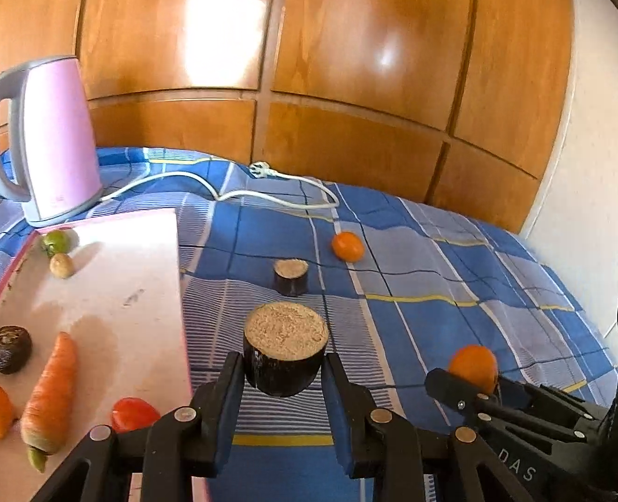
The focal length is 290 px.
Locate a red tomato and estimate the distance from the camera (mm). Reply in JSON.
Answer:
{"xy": [133, 415], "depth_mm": 112}

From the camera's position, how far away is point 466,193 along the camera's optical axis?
2.009 ft

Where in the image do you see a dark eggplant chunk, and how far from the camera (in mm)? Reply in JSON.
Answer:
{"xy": [285, 349], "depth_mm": 101}

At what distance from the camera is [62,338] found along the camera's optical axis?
5.59 inches

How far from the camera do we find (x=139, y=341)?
17.6 cm

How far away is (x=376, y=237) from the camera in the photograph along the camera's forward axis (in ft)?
1.320

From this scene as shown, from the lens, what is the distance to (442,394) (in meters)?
0.145

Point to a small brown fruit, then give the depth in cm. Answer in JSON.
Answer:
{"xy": [61, 265], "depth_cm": 20.0}

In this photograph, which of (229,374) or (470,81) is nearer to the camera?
(229,374)

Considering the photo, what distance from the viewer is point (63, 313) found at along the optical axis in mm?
174

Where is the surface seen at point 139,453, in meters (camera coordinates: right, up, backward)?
(-0.046, -0.055, -0.054)

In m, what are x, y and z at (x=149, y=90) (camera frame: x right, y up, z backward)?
(-0.280, 0.309, -0.410)

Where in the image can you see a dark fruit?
(10, 349)

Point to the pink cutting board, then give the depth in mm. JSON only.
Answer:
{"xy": [135, 286], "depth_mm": 221}

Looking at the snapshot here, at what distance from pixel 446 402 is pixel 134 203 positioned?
1.332ft

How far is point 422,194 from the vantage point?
608mm

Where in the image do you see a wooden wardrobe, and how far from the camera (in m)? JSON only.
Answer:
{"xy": [284, 53], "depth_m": 0.419}

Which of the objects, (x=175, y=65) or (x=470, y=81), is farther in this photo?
(x=470, y=81)

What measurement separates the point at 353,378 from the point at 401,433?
0.462 ft

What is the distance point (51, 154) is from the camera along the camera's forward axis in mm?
244

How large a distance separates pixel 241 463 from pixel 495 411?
0.456 feet

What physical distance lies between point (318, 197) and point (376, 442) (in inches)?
16.41
